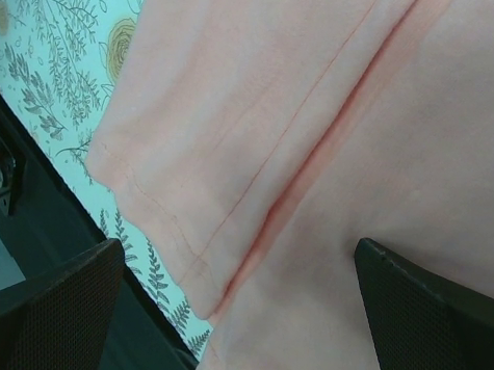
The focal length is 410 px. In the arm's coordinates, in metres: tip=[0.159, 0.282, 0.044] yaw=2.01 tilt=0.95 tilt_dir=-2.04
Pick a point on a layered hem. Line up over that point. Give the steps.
Layered hem: pixel (269, 225)
Where the gripper would land: (290, 230)
Gap right in the picture ≈ -0.011 m
Gap up in the picture ≈ 0.001 m
Picture right, in the arm's axes = (cos(yaw), sin(yaw)) = (cos(2.01), sin(2.01)) = (-0.425, 0.905)
Picture up, in the arm's axes = (-sin(yaw), cos(yaw)) = (-0.905, -0.425)
Move = gap right × picture right + gap up × picture up = -0.011 × (-0.425, 0.905) + 0.001 × (-0.905, -0.425) = (0.004, -0.010) m
New position = tip + move = (0.159, 0.282) + (0.004, -0.010) = (0.163, 0.272) m
Distance to move = √(0.004² + (-0.010)²) = 0.011 m
Lined up before moving (within 0.02 m)? 0.011 < 0.02, so yes
